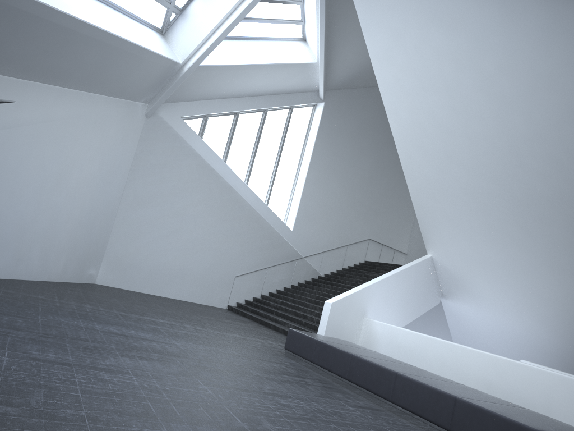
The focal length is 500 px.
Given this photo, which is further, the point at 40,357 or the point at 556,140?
the point at 556,140

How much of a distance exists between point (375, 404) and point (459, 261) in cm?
967

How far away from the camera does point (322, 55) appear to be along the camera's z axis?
17740 millimetres

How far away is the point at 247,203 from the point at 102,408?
1527 centimetres

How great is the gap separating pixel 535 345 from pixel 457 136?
7.28 m

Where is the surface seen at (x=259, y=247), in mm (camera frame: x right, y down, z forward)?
(-1089, 1269, 19914)

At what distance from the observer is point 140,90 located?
48.6 feet

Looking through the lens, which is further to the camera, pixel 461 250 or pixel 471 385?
pixel 461 250

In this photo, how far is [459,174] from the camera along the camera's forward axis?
520 inches

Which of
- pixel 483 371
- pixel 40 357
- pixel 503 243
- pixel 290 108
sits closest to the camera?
pixel 40 357

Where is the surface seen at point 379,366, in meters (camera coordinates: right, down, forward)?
(1.43, 2.33, 7.69)

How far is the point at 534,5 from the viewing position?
8380 mm

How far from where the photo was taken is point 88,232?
47.0 ft

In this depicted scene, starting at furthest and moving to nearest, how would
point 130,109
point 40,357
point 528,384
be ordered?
1. point 130,109
2. point 528,384
3. point 40,357

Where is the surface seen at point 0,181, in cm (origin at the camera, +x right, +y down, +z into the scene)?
(-588, -70, 1021)

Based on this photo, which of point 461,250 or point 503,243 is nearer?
point 503,243

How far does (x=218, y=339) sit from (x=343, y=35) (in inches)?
479

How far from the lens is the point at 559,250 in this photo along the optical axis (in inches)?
453

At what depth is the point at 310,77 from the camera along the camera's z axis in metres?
19.9

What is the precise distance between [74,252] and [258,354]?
710 cm

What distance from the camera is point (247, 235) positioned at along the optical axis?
19.5 m

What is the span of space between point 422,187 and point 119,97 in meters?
9.43

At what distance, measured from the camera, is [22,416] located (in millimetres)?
3609
